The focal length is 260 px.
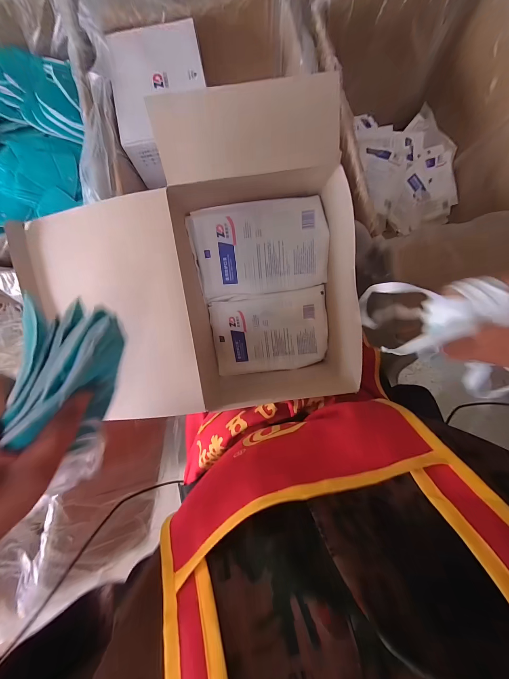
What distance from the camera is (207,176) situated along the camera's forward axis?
29.3 cm

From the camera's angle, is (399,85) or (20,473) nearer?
(20,473)

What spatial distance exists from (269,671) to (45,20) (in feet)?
3.73

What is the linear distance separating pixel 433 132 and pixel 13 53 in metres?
1.15

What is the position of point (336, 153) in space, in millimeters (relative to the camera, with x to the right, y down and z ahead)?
(90, -202, 280)

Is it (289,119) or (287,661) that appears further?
(289,119)

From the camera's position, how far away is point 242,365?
1.531 ft

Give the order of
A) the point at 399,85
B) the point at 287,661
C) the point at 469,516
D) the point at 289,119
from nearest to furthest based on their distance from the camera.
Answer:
the point at 287,661
the point at 469,516
the point at 289,119
the point at 399,85

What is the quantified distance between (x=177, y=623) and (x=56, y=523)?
17.47 inches

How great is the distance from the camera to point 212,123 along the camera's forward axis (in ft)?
0.89

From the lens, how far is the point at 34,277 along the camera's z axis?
320 millimetres

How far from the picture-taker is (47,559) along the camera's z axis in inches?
16.83

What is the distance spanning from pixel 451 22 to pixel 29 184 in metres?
1.06

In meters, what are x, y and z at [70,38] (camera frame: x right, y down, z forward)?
(-0.378, -0.617, 0.526)

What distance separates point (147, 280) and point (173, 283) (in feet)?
0.10

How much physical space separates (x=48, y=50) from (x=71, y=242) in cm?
76.9

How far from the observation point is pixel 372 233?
48.5 centimetres

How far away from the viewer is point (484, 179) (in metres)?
0.69

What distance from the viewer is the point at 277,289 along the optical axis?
40.6 centimetres

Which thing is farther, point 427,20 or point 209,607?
point 427,20

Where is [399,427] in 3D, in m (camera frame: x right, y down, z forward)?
(0.117, 0.071, 0.207)

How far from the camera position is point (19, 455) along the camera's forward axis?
0.521 ft

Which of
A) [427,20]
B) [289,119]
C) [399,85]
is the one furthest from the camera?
[399,85]
